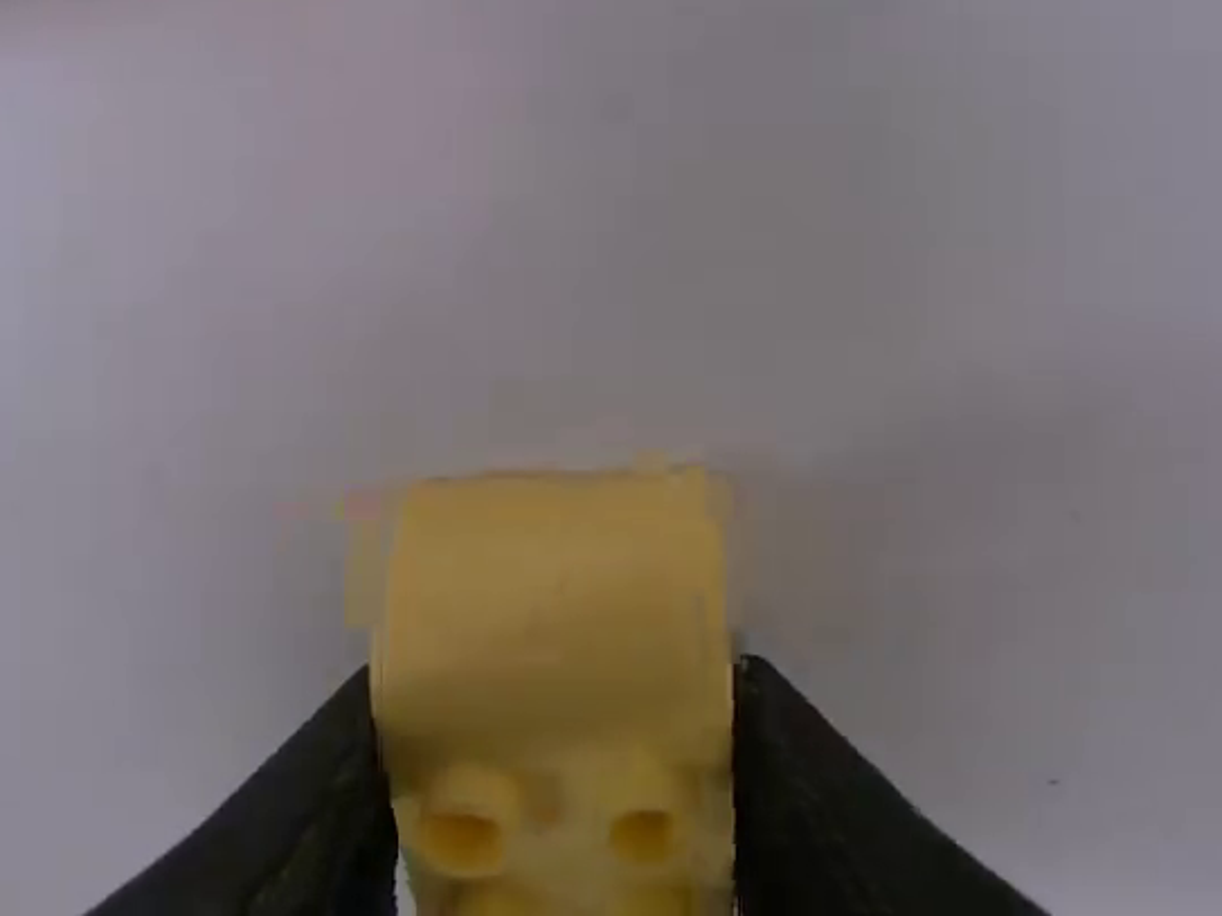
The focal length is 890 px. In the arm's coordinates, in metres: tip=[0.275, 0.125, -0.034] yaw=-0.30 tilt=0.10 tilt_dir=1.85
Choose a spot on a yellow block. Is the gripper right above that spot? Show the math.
Yellow block: at (556, 613)
Going straight down, the gripper lands at: (569, 710)
Error right in the picture ≈ 0.000 m
Error up in the picture ≈ 0.022 m
Picture right, in the arm's axes = (cos(yaw), sin(yaw)) = (cos(-0.30), sin(-0.30)) = (0.955, -0.296)
Picture up, in the arm's axes = (-sin(yaw), cos(yaw)) = (0.296, 0.955)
Move = error right × picture right + error up × picture up = 0.000 × (0.955, -0.296) + 0.022 × (0.296, 0.955) = (0.007, 0.021) m
Goal = tip + move = (0.275, 0.125) + (0.007, 0.021) = (0.282, 0.146) m
Length of the move = √(0.007² + 0.021²) = 0.022 m
Lined up (within 0.02 m)? 0.022 ≥ 0.02, so no
